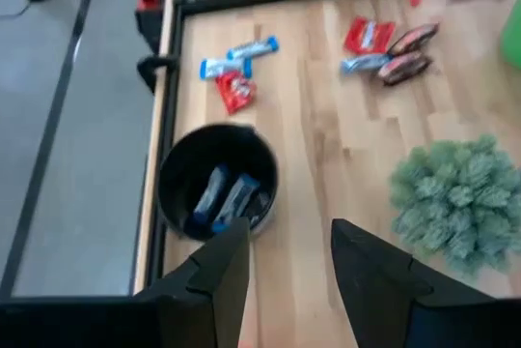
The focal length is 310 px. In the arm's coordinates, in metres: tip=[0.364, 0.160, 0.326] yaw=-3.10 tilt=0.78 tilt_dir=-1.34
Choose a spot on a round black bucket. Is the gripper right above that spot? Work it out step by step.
Round black bucket: at (229, 145)
Spot straight below the gripper: (319, 292)
Gap right in the image ≈ -0.104 m
Gap up in the image ≈ 0.181 m
Image right, in the arm's axes = (cos(yaw), sin(yaw)) = (cos(-3.10), sin(-3.10)) = (-0.999, -0.042)
Image up, in the arm's axes = (-sin(yaw), cos(yaw)) = (0.042, -0.999)
Move = gap right · image right + gap up · image up = -0.104 · (-0.999, -0.042) + 0.181 · (0.042, -0.999) = (0.111, -0.176) m
Goal = tip + move = (0.364, 0.160) + (0.111, -0.176) = (0.475, -0.016) m
Length of the move = √(0.111² + (-0.176)²) = 0.208 m
Lined up (within 0.02 m)? 0.208 ≥ 0.02, so no
